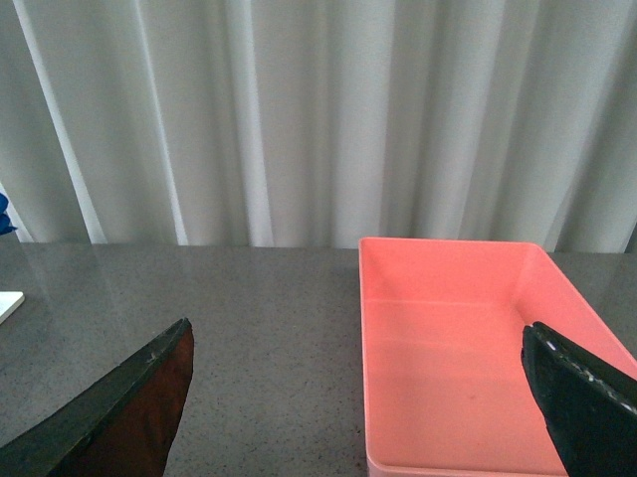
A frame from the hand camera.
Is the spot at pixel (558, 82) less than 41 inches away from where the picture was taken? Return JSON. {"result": true}
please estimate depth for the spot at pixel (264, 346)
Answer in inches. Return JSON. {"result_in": 20.5}
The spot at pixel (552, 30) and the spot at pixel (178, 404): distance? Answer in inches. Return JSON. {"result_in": 27.1}
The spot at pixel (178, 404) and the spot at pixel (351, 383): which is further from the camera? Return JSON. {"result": "spot at pixel (351, 383)"}
